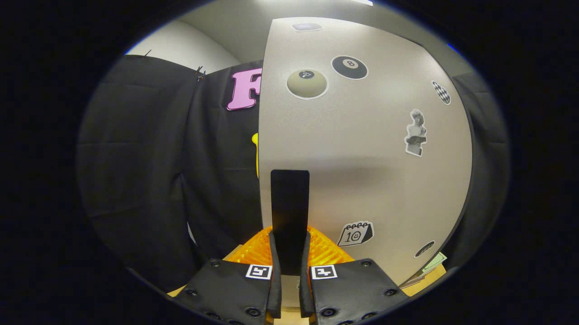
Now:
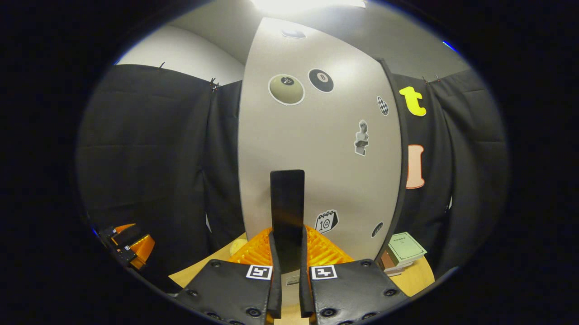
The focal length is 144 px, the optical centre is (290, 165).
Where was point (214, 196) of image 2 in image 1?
[195, 203]
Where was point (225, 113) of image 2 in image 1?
[208, 105]
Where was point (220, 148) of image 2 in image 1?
[200, 147]
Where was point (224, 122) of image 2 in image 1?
[206, 116]
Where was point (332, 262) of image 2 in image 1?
on the gripper
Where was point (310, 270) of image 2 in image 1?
on the gripper
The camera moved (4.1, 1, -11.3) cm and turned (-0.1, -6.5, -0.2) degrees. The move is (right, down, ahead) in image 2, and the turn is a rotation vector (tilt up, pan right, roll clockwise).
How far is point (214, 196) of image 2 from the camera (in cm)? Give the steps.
Same point in image 1: (195, 203)
Lens distortion: too large to triangulate
Depth by eye ≈ 77.1 cm
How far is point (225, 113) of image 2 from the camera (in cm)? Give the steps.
Same point in image 1: (208, 105)
Lens distortion: too large to triangulate
Depth by eye ≈ 70.9 cm
